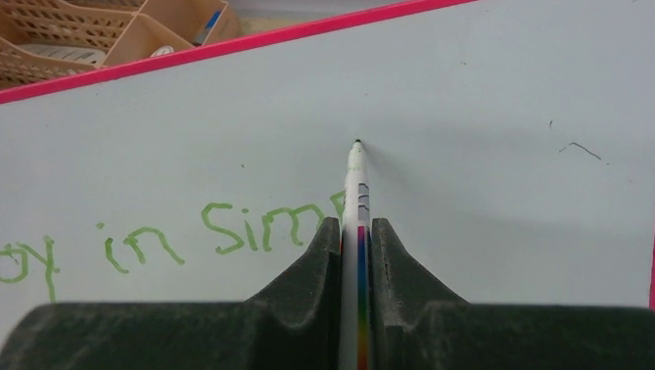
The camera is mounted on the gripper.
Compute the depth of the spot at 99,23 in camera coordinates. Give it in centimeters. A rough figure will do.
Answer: Approx. 55 cm.
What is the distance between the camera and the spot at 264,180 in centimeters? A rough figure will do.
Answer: Approx. 22 cm.
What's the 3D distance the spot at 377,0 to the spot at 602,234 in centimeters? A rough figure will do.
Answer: Approx. 41 cm.
